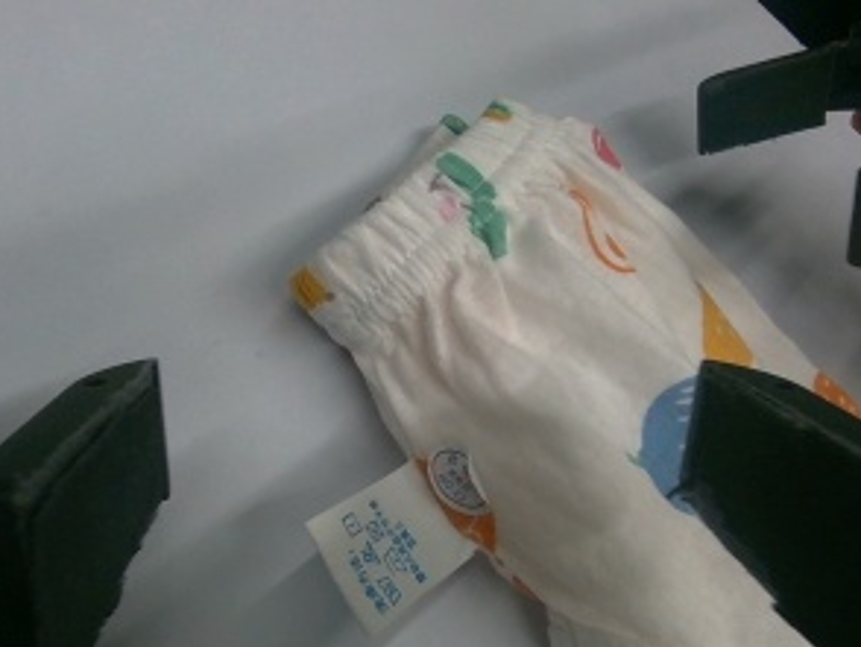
Q: What would you say the width of the white care label at (393, 548) is in millimetres?
A: 23
Q: how far the cloth at (516, 291) from the white care label at (393, 548)
(in millimetres)
A: 57
Q: distance camera the white care label at (393, 548)
(in millimetres)
A: 115
